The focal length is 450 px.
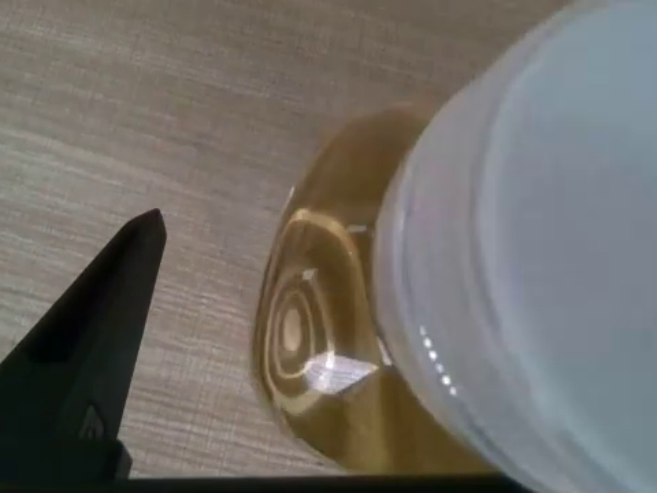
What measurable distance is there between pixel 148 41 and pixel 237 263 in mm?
121

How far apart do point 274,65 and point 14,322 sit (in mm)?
169

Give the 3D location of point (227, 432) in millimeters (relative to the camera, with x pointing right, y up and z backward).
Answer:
(-43, -79, -188)

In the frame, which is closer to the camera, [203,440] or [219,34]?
[203,440]

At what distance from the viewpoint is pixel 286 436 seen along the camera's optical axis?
0.189 m

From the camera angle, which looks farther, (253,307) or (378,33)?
(378,33)

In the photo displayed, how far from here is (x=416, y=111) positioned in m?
0.230

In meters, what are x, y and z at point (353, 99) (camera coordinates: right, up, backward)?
(0.013, 0.074, -0.228)

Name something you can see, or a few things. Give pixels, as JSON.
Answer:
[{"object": "bottle", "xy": [330, 341]}]

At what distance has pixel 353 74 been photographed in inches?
9.08

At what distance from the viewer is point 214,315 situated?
0.644 ft

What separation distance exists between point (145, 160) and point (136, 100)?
32 mm

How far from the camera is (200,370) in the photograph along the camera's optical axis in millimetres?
191

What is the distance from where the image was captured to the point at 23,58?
0.208m

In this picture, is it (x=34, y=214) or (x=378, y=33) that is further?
(x=378, y=33)

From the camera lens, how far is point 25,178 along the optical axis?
0.643 feet

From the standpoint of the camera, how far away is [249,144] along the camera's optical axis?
215 mm

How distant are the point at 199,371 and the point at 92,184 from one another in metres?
0.098
